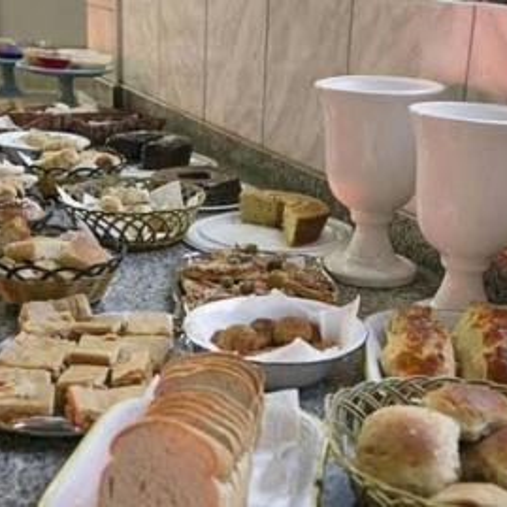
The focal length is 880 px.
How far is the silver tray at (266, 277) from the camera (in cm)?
114.7
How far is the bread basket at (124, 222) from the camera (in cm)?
127.2
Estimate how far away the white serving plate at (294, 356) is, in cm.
92.8
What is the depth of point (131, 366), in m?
0.849
